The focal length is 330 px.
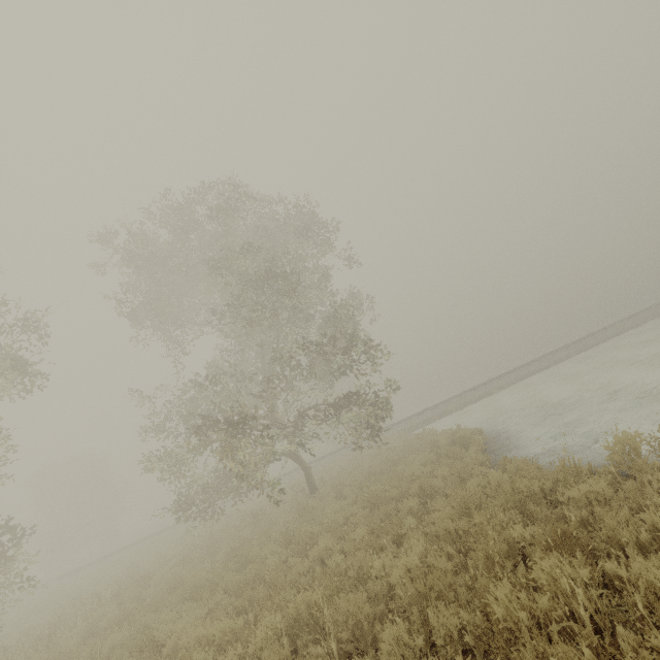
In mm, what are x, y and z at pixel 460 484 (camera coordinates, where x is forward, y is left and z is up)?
(7809, -3087, -3648)

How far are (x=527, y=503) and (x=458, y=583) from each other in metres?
2.07

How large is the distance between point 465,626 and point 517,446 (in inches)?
321

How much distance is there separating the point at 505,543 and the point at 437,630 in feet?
4.86

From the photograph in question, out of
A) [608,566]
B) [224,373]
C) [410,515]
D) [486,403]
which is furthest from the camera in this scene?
[486,403]

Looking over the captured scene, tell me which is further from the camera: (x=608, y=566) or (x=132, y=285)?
(x=132, y=285)

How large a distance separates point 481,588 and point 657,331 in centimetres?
3244

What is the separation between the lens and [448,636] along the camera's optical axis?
3.76 metres

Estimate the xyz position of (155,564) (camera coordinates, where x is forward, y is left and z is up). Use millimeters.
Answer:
(14461, 7660, -10281)

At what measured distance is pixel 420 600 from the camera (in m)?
4.38

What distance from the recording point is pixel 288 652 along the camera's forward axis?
4.13 m

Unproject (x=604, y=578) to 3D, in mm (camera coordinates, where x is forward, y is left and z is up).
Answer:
(3822, -3183, -2873)

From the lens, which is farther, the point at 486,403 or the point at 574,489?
the point at 486,403

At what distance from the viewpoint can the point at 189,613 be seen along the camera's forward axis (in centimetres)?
770

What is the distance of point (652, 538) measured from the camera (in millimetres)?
3824

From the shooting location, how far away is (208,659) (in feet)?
16.2

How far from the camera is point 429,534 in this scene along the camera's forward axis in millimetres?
6602

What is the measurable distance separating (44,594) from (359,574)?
102 ft

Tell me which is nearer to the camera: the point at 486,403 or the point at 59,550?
the point at 486,403

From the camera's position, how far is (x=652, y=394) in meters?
10.2

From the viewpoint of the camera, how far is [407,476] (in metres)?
11.2

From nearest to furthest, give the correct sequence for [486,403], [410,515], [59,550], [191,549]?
1. [410,515]
2. [191,549]
3. [486,403]
4. [59,550]
